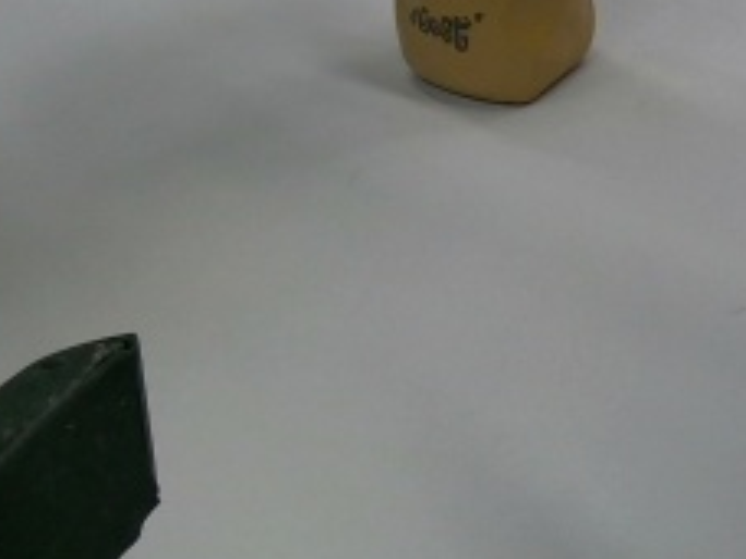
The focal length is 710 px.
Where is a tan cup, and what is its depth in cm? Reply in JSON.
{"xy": [495, 4], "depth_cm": 26.5}
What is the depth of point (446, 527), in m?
0.167
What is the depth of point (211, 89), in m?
0.346
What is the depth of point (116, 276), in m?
0.254
